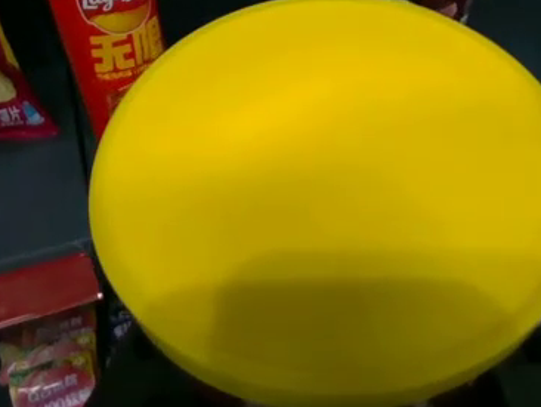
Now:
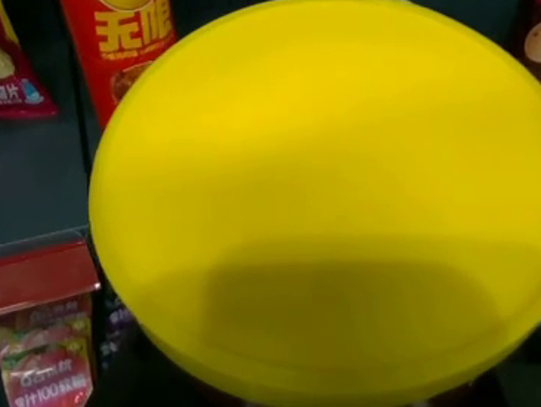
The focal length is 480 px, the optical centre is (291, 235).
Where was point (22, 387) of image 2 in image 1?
[30, 402]
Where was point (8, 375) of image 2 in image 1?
[15, 391]
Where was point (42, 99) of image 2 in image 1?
[42, 120]
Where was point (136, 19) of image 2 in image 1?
[129, 41]
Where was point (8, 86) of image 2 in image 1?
[10, 109]
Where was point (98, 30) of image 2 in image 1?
[93, 52]
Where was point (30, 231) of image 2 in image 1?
[33, 245]
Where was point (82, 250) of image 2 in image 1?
[84, 262]
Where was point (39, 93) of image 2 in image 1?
[39, 115]
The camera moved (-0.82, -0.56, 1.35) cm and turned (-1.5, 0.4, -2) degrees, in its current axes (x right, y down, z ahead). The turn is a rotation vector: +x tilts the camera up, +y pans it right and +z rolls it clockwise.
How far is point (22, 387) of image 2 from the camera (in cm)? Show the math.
Match in image 1: (30, 402)
Lens distortion: small
Without the rotation = (30, 402) rotated by (1.5, -0.4, 2) degrees = (22, 379)
Shift in y = 379 − 387 = -8 px, too small to triangulate
Estimated depth ≈ 63.7 cm
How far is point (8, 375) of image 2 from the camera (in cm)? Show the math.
Match in image 1: (15, 391)
Lens distortion: small
Without the rotation = (15, 391) rotated by (1.5, -0.4, 2) degrees = (8, 368)
Shift in y = 368 − 375 = -7 px, too small to triangulate
Estimated depth ≈ 64.3 cm
